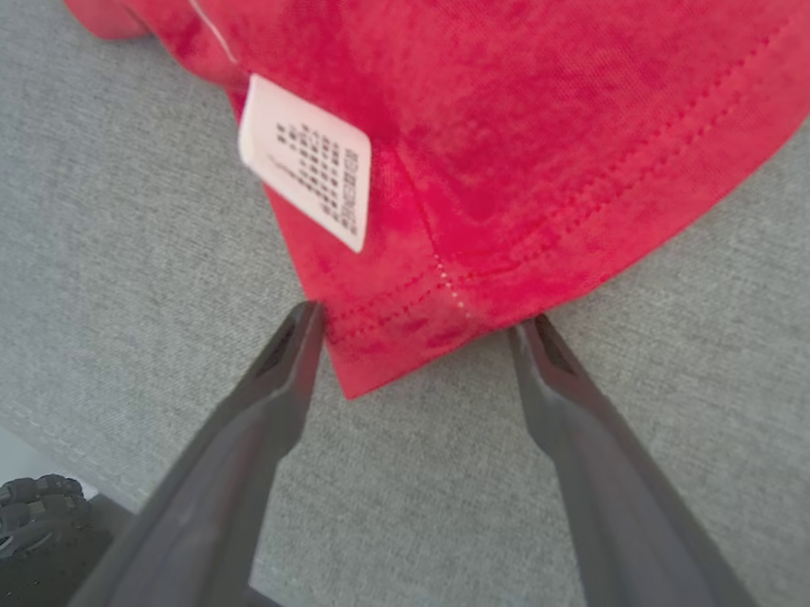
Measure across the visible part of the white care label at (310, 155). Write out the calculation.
Actual size ≈ 2.6 cm
Edges: (244, 106), (368, 199)
Size in pixels = √((368 − 244)² + (199 − 106)²) = 155 px
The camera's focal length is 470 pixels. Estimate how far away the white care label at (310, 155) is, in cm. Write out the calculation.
Depth = focal length × actual size / size in pixels = 470 × 2.6 / 155 = 7.9 cm
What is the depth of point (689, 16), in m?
0.074
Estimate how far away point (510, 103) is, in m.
0.083
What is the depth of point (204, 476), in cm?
6.4
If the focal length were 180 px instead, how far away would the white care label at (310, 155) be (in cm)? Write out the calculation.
Depth = focal length × actual size / size in pixels = 180 × 2.6 / 155 = 3.0 cm
